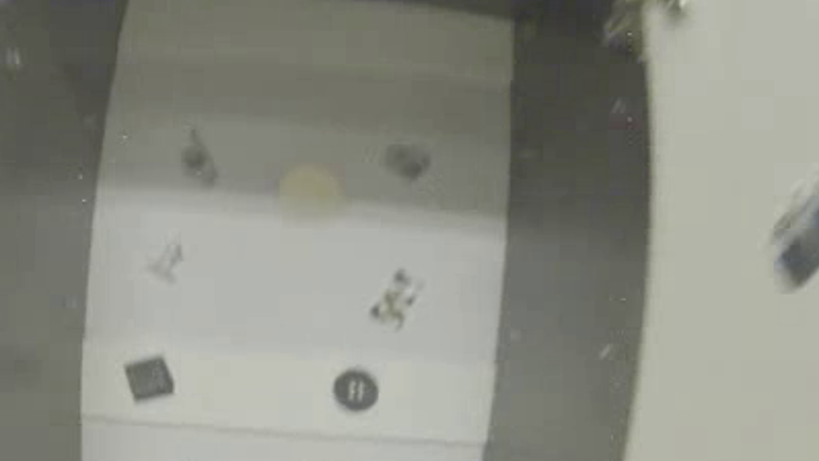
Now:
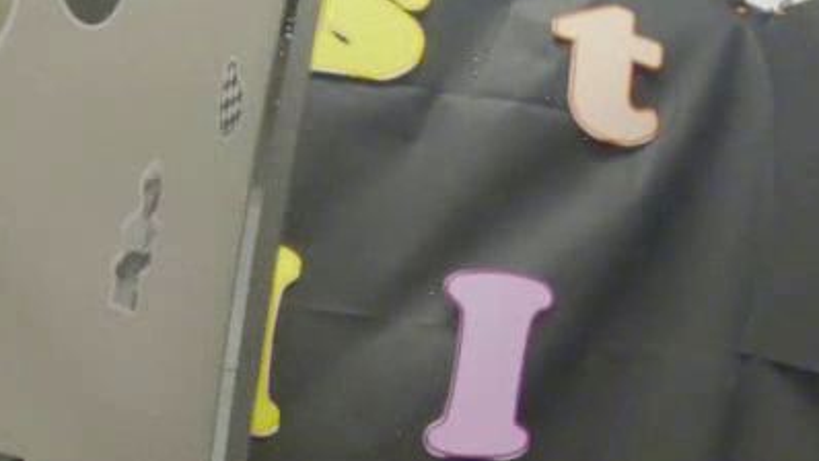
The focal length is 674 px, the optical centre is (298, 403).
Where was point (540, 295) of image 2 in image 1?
hidden
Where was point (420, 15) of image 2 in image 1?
hidden
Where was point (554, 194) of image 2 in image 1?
hidden
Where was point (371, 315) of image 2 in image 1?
hidden
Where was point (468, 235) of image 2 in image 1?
hidden
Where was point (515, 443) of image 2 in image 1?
out of view
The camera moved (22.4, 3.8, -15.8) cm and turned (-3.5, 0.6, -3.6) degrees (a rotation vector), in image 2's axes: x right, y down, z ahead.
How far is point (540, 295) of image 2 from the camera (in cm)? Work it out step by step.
In image 1: hidden, so can't triangulate
Estimated depth ≈ 87.2 cm
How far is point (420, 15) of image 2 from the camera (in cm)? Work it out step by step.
In image 1: hidden, so can't triangulate
Estimated depth ≈ 79.8 cm
